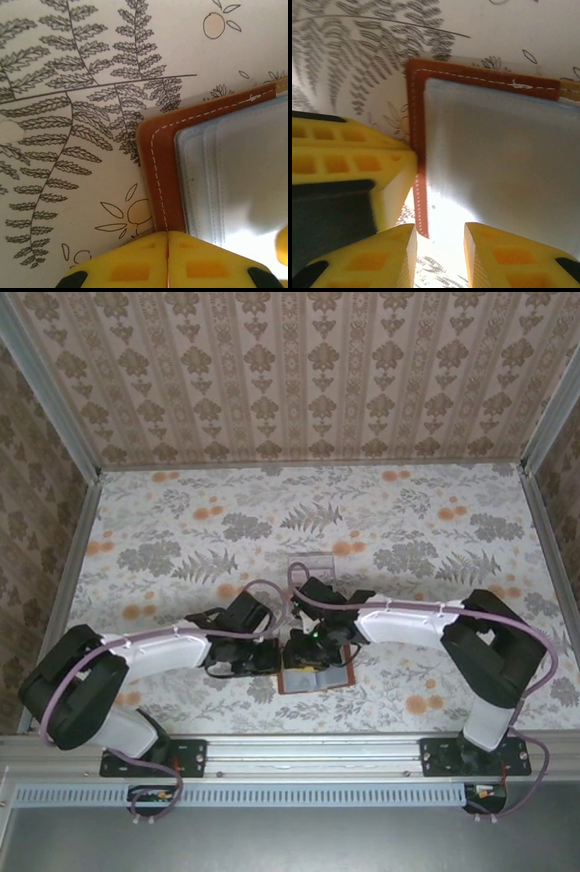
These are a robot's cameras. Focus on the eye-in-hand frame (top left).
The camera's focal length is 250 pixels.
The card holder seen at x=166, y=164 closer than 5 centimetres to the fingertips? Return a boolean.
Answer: True
